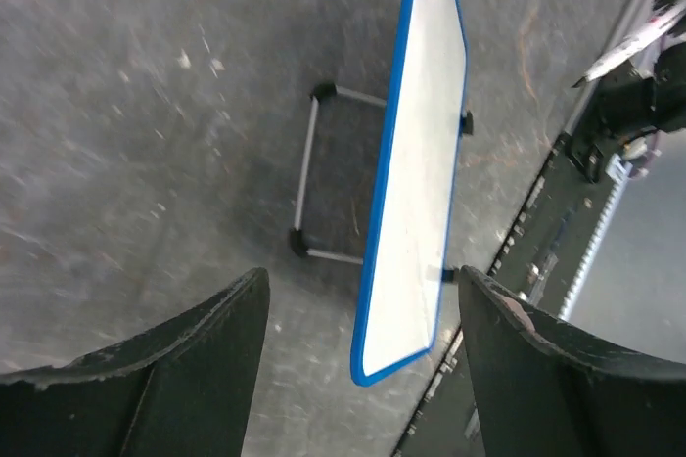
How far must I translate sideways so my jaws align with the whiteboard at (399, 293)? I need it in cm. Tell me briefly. Should be 2.2 cm right.
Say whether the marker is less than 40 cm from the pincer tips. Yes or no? yes
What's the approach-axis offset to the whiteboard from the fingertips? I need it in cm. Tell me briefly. Approx. 5.3 cm.
